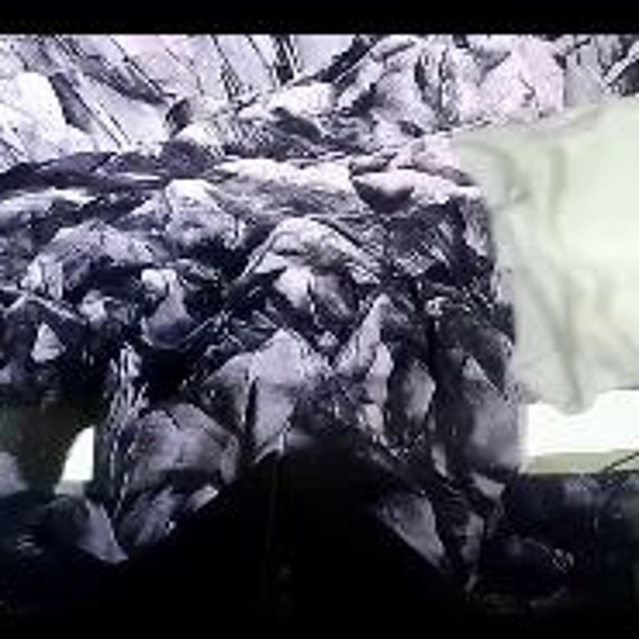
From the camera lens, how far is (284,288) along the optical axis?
1.501ft

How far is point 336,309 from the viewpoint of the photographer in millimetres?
467

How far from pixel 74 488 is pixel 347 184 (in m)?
0.221

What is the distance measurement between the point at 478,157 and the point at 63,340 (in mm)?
258

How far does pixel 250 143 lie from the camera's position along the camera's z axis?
0.450 metres

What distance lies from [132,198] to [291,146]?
0.092m

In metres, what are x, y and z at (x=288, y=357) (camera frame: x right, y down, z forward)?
(-0.017, 0.021, 0.459)

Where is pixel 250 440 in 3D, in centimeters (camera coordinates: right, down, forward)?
(-3.8, 6.6, 45.2)

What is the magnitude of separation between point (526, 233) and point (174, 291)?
8.37 inches

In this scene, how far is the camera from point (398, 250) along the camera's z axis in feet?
1.569

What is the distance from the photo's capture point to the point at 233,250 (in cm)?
44.8

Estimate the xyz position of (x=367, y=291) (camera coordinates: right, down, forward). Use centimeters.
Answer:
(2.7, -1.6, 47.3)

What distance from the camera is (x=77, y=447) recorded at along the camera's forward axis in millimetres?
422

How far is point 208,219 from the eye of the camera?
1.456 ft

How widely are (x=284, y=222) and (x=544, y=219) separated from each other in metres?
0.159

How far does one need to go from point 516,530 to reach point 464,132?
0.238m

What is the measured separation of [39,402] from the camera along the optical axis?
0.416 m

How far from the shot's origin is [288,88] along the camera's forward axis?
1.499 feet
